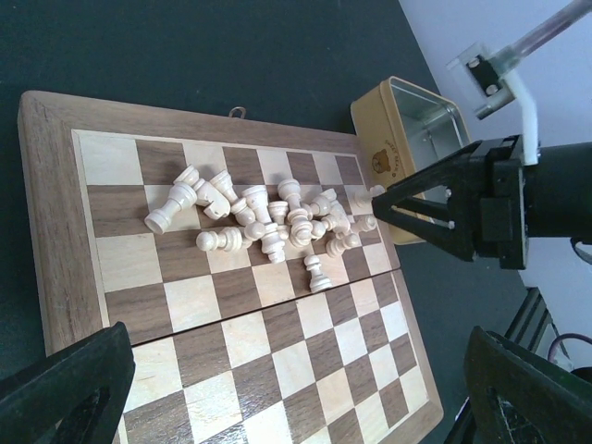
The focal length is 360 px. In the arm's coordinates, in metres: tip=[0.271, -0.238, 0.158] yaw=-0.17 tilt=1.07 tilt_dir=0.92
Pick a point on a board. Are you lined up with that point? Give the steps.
Board: pixel (165, 287)
Spot straight below the gripper: (141, 370)
Gap right in the picture ~ 0.005 m
Gap up in the picture ~ 0.044 m
Picture right, in the arm's axes = (cos(yaw), sin(yaw)) = (cos(-0.17), sin(-0.17)) = (0.986, -0.169)
Picture up, in the arm's axes = (-sin(yaw), cos(yaw)) = (0.169, 0.986)
Move = gap right * picture right + gap up * picture up = 0.005 * (0.986, -0.169) + 0.044 * (0.169, 0.986) = (0.012, 0.043) m
New position = tip + move = (0.271, -0.238) + (0.012, 0.043) = (0.283, -0.195) m
Length of the move = sqrt(0.012**2 + 0.043**2) = 0.045 m
Lined up (within 0.02 m)? 0.045 >= 0.02, so no
